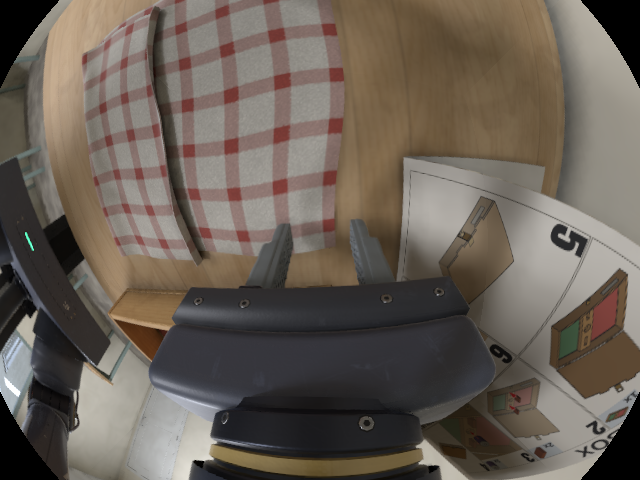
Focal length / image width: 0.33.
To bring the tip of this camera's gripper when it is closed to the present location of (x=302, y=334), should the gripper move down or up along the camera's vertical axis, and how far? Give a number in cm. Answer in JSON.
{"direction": "down", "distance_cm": 3.4}

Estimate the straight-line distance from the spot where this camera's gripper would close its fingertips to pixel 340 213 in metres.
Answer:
0.03

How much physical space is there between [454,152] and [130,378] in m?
4.52

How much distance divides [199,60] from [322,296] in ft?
0.62

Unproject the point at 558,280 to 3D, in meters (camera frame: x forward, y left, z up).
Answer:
(0.062, -0.131, -0.022)

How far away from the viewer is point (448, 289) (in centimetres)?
6.9

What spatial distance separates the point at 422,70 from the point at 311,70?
0.08 meters

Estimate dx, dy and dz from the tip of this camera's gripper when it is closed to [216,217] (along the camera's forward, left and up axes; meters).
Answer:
(0.012, 0.094, 0.014)

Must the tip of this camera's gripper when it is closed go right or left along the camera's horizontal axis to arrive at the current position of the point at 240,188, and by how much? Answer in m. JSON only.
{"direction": "left", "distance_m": 0.066}

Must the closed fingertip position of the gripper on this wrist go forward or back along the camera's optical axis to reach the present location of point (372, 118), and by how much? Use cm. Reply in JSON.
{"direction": "back", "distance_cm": 2.8}

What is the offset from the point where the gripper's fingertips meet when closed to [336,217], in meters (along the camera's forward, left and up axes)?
(0.012, -0.013, 0.013)

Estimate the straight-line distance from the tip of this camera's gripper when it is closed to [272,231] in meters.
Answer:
0.04

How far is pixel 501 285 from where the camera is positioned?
0.10m

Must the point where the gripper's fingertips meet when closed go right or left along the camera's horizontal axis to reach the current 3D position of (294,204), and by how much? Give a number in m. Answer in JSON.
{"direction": "left", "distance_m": 0.021}

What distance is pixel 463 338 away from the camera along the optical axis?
0.161ft

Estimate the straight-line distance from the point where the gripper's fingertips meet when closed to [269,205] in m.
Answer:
0.05

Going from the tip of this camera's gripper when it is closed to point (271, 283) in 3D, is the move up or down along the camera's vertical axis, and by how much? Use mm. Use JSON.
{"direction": "down", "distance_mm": 27}

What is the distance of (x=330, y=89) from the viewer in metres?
0.12

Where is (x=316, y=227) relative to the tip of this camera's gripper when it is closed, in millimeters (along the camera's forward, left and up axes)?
(15, 4, 5)

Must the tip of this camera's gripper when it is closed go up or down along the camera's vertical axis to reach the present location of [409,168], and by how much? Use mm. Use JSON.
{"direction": "up", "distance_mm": 47}
